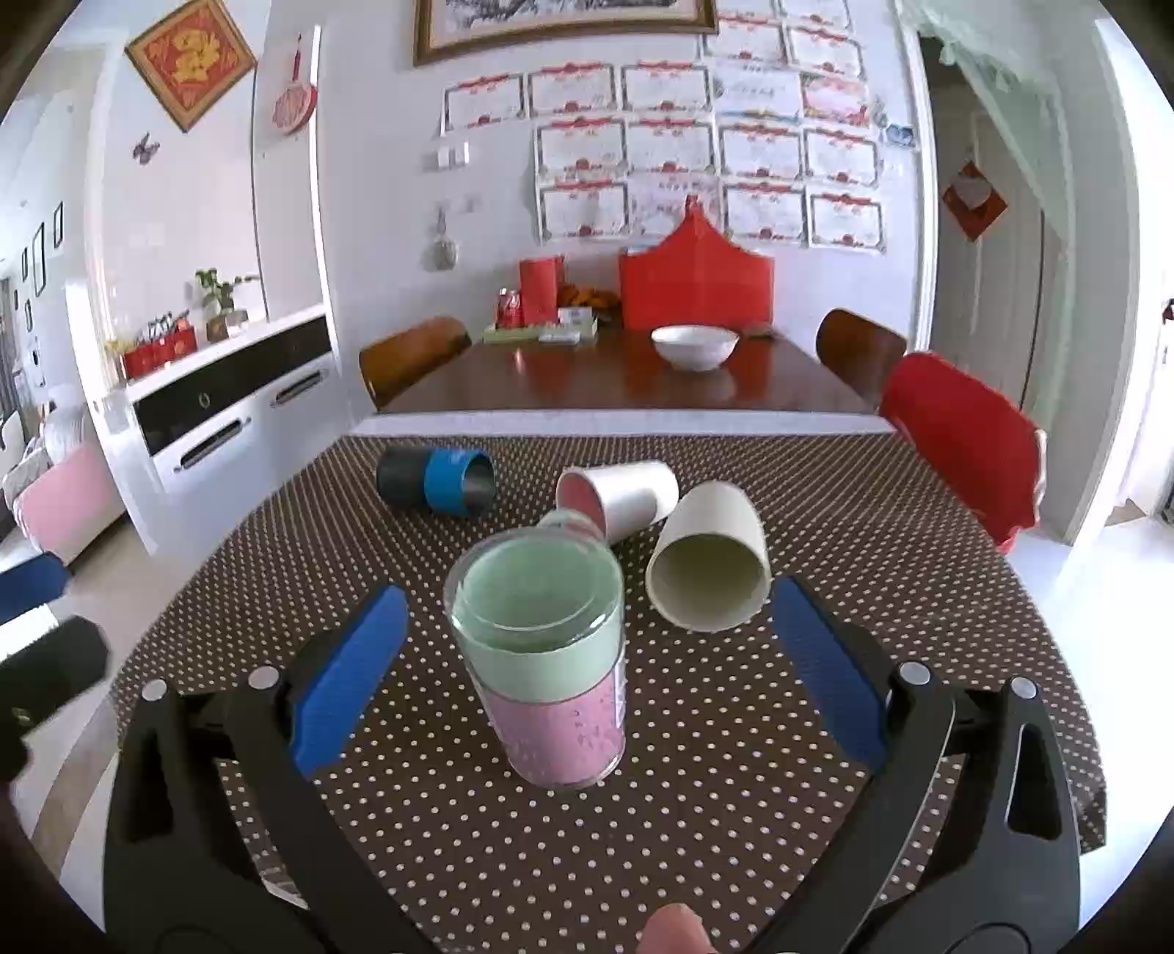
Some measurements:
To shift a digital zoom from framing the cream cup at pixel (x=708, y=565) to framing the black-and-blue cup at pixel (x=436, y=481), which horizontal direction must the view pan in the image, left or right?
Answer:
left
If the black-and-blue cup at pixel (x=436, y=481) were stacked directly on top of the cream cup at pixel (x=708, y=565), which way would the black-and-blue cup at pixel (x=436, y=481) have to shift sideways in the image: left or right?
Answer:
right
